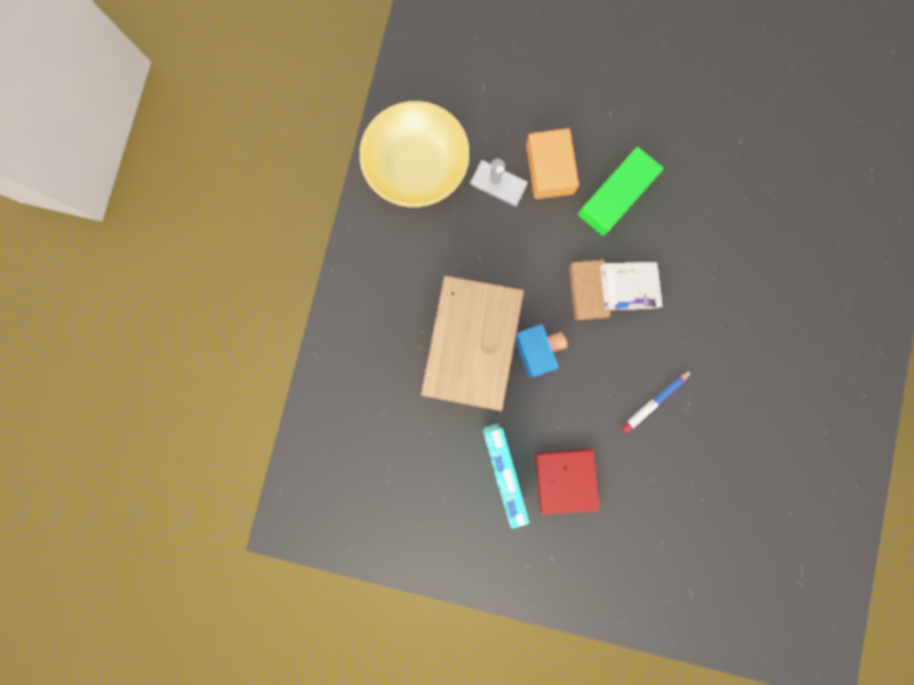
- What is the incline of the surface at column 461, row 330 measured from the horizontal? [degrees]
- approximately 0°
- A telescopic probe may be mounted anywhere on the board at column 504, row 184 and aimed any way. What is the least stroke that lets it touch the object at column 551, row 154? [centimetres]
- approximately 0.9 centimetres
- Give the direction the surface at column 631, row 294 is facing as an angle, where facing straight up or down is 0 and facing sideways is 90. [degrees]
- approximately 14°
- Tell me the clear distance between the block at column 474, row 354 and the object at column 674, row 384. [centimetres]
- approximately 18.3 centimetres
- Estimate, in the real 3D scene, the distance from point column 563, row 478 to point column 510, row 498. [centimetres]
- approximately 10.0 centimetres
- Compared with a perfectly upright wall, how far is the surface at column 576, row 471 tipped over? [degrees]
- approximately 90°
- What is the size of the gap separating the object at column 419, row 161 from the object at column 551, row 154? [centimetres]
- approximately 9.4 centimetres
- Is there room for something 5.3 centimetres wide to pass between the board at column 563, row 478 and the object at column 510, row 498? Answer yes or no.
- no
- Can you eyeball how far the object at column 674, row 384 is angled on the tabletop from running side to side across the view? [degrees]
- approximately 41°
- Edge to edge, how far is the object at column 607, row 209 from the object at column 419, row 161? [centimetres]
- approximately 18.2 centimetres
